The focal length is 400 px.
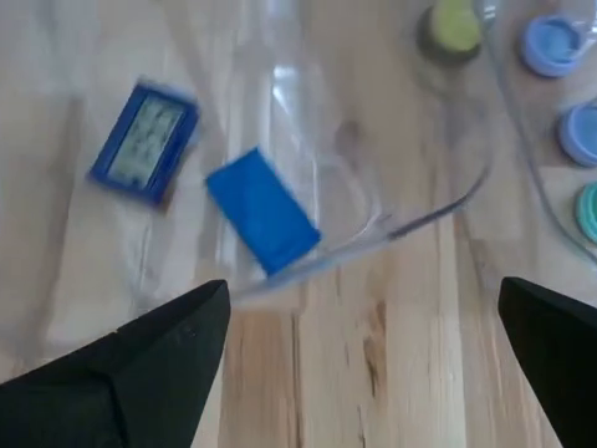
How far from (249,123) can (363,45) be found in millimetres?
95

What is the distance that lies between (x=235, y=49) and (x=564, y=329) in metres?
0.242

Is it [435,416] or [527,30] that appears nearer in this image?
[435,416]

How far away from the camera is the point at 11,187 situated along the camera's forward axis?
23.0cm

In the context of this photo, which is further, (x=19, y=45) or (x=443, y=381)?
(x=19, y=45)

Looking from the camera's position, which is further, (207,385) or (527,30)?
(527,30)

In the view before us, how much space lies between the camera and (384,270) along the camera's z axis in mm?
229

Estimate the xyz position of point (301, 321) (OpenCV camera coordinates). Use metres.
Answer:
(0.002, 0.053, 0.220)

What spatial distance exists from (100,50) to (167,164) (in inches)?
3.66

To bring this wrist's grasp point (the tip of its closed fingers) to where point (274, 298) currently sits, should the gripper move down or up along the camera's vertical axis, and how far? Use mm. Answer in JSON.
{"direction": "down", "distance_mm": 22}

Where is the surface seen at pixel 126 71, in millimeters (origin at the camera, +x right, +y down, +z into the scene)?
(-102, -91, 250)

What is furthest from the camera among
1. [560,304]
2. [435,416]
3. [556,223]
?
[556,223]

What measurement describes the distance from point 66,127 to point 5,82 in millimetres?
45

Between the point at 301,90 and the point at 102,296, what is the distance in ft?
0.537

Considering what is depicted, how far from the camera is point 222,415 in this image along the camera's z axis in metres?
0.208

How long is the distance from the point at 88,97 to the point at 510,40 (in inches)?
10.96

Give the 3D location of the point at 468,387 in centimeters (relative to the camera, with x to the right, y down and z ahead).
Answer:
(9.5, 9.1, 21.5)

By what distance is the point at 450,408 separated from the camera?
8.36 inches

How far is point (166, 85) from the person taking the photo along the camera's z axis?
0.249 metres

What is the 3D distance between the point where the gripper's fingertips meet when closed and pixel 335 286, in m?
0.119

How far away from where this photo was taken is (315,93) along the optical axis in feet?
0.832

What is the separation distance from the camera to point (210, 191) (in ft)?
0.702

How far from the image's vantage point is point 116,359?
0.066 m

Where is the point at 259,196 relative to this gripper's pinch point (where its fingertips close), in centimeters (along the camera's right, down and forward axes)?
(-4.1, -3.3, 10.7)

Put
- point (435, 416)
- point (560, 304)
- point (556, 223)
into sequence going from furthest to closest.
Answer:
point (556, 223), point (435, 416), point (560, 304)

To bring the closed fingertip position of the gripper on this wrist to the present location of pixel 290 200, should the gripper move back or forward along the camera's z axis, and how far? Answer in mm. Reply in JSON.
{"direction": "forward", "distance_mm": 108}

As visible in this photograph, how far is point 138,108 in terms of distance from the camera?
0.740 feet
